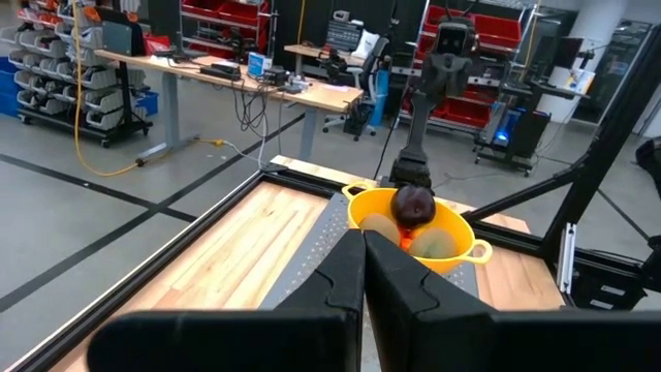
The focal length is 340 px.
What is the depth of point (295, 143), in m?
3.479
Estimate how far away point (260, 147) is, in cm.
325.2
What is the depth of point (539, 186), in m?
0.722
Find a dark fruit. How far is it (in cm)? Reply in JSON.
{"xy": [411, 203], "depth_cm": 42.6}
